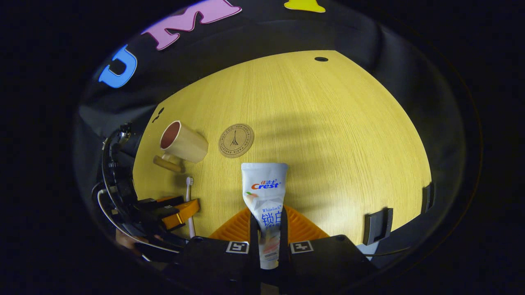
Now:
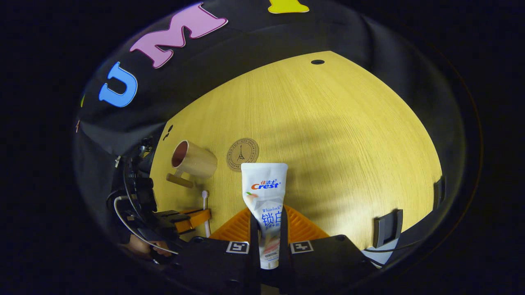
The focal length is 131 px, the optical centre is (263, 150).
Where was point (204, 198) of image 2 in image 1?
[188, 185]
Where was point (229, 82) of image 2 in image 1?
[228, 69]
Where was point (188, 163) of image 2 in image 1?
[178, 145]
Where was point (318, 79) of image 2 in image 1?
[319, 75]
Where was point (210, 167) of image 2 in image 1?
[200, 151]
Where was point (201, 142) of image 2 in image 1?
[193, 125]
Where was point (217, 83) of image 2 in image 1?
[216, 69]
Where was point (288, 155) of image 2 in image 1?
[284, 144]
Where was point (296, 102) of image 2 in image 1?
[296, 93]
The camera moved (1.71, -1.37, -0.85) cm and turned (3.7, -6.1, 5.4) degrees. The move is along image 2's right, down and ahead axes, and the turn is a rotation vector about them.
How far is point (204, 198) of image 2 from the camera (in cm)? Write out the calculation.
Same point in image 1: (188, 185)
Lens distortion: too large to triangulate
Depth by eye ~ 29.3 cm
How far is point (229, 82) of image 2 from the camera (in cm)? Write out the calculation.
Same point in image 1: (228, 69)
Lens distortion: too large to triangulate
Depth by eye ~ 54.9 cm
